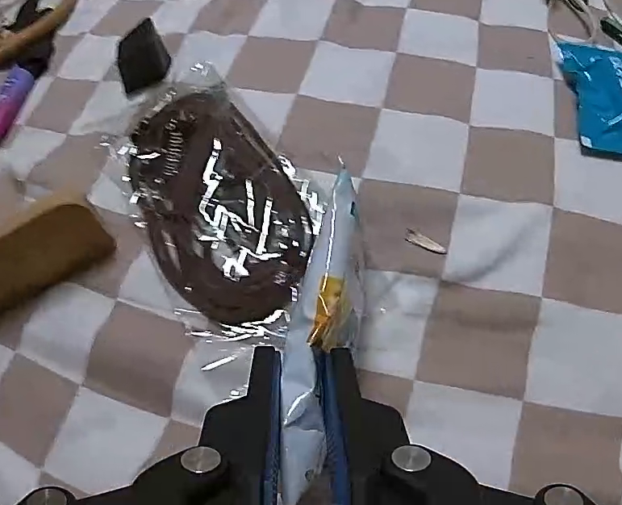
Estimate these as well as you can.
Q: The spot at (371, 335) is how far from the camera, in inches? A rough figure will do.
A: By my estimate, the spot at (371, 335) is 7 in from the camera.
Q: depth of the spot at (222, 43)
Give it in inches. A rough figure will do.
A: The distance from the camera to the spot at (222, 43) comes out to 10 in.
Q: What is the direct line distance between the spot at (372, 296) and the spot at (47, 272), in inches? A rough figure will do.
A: The distance separating the spot at (372, 296) and the spot at (47, 272) is roughly 5 in.
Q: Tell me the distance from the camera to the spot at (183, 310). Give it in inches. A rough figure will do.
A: The spot at (183, 310) is at a depth of 7 in.
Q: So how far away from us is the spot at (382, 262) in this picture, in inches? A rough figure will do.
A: The distance from the camera to the spot at (382, 262) is 7 in.
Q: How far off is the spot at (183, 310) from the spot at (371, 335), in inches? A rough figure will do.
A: The straight-line distance between the spot at (371, 335) and the spot at (183, 310) is 3 in.
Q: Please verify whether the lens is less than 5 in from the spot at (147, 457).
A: No.
